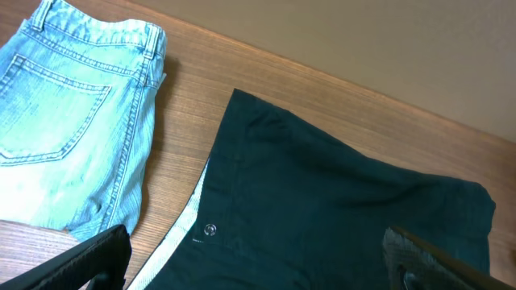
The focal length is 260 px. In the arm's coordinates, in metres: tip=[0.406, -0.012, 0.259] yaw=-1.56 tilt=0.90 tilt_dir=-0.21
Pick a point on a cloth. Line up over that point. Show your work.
Cloth: pixel (81, 63)
Spot straight below the gripper: (199, 254)
Offset right in the image ≈ -0.183 m
Offset up in the image ≈ 0.236 m
Image right, in the arm's axes = (cos(yaw), sin(yaw)) = (cos(-1.56), sin(-1.56)) = (0.011, -1.000)
Image up, in the arm's axes = (-sin(yaw), cos(yaw)) = (1.000, 0.011)
Move = offset right · image right + offset up · image up = -0.183 · (0.011, -1.000) + 0.236 · (1.000, 0.011) = (0.234, 0.186) m
Goal = tip + move = (0.406, -0.012) + (0.234, 0.186) = (0.640, 0.174) m
Length of the move = √(0.234² + 0.186²) = 0.299 m
Already lined up (within 0.02 m)? 0.299 ≥ 0.02, so no
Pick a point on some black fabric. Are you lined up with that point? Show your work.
Black fabric: pixel (303, 200)
Spot straight below the gripper: (199, 254)
Offset right in the image ≈ 0.149 m
Offset up in the image ≈ 0.077 m
Image right, in the arm's axes = (cos(yaw), sin(yaw)) = (cos(-1.56), sin(-1.56)) = (0.011, -1.000)
Image up, in the arm's axes = (-sin(yaw), cos(yaw)) = (1.000, 0.011)
Move = offset right · image right + offset up · image up = 0.149 · (0.011, -1.000) + 0.077 · (1.000, 0.011) = (0.079, -0.148) m
Goal = tip + move = (0.406, -0.012) + (0.079, -0.148) = (0.485, -0.160) m
Length of the move = √(0.079² + (-0.148)²) = 0.168 m
Lined up (within 0.02 m)? 0.168 ≥ 0.02, so no
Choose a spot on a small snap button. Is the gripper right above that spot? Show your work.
Small snap button: pixel (210, 229)
Spot straight below the gripper: (199, 254)
Offset right in the image ≈ 0.012 m
Offset up in the image ≈ 0.031 m
Image right, in the arm's axes = (cos(yaw), sin(yaw)) = (cos(-1.56), sin(-1.56)) = (0.011, -1.000)
Image up, in the arm's axes = (-sin(yaw), cos(yaw)) = (1.000, 0.011)
Move = offset right · image right + offset up · image up = 0.012 · (0.011, -1.000) + 0.031 · (1.000, 0.011) = (0.031, -0.012) m
Goal = tip + move = (0.406, -0.012) + (0.031, -0.012) = (0.437, -0.024) m
Length of the move = √(0.031² + (-0.012)²) = 0.033 m
Lined up (within 0.02 m)? 0.033 ≥ 0.02, so no
